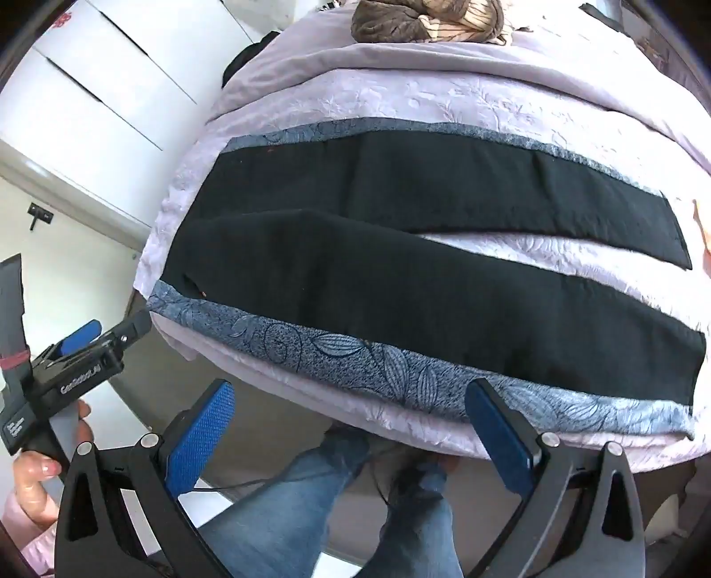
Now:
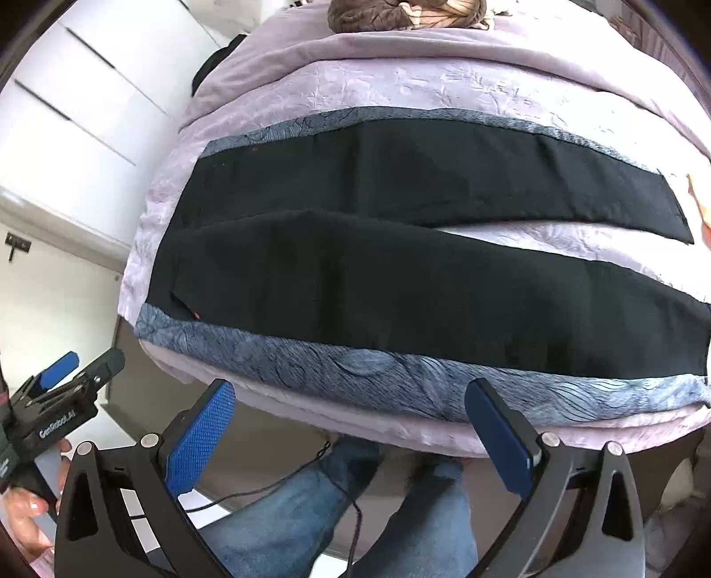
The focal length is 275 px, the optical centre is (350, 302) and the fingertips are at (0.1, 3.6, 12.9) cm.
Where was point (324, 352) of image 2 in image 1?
[305, 334]
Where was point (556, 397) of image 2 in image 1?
[510, 399]
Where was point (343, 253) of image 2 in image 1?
[335, 251]
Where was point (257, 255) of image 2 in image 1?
[261, 246]
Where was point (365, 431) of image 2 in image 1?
[336, 410]
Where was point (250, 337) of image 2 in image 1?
[246, 316]
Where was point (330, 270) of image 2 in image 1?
[322, 265]
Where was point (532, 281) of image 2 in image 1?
[503, 290]
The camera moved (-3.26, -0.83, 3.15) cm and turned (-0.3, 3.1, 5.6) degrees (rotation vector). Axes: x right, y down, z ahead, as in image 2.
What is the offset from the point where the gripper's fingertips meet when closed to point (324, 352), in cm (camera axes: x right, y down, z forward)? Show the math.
In image 1: (305, 334)
Lens distortion: small
With the camera's turn undone = (305, 334) rotated by (0.3, -3.1, -5.6) degrees = (293, 338)
Shift in x = 293 - 324 = -31 px
Pixels from centre = 293 - 350 = -57 px
Depth = (focal length * move right - pixels from centre * move ahead) / shift = (275 * (-3.26) - (-57) * 3.15) / (-31) = (-896.5 - (-179.55)) / (-31) = -716.95 / (-31) = 23.1 cm
Right of the camera = (x - centre x) * depth / focal length = (324 - 350) * 23.1 / 275 = -2.2 cm
Down from the camera = (y - centre y) * depth / focal length = (352 - 302) * 23.1 / 275 = 4.2 cm
From the fingertips = (right, down, depth) - fingertips = (-2.2, 4.2, 23.1) - (0.1, 3.6, 12.9) = (-2.3, 0.6, 10.2) cm
Between the fingers? no
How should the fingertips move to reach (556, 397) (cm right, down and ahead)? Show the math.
In image 1: (510, 399)
Lens distortion: too large to triangulate
Depth by eye: about 16.8 cm
Right of the camera: about 16.8 cm
Down from the camera: about 7.8 cm
From the fingertips = (right, down, depth) - fingertips = (16.8, 7.8, 16.8) - (0.1, 3.6, 12.9) = (16.7, 4.2, 3.9) cm
Between the fingers? no
